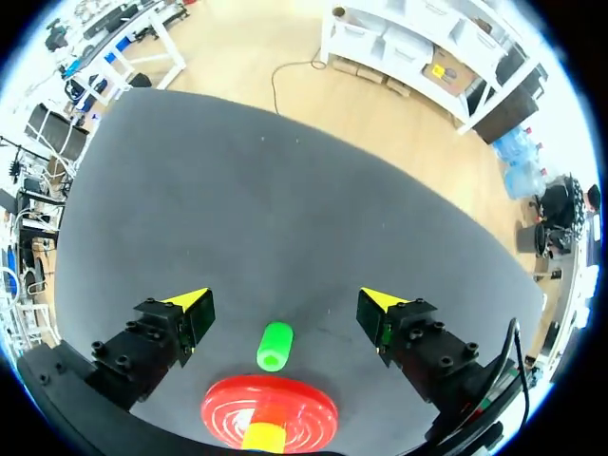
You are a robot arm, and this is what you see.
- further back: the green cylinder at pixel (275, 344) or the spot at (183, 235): The spot at (183, 235)
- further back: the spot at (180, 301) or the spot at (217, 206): The spot at (217, 206)
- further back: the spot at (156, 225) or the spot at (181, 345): The spot at (156, 225)
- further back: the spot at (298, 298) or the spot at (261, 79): The spot at (261, 79)
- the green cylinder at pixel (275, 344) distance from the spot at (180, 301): 93 mm
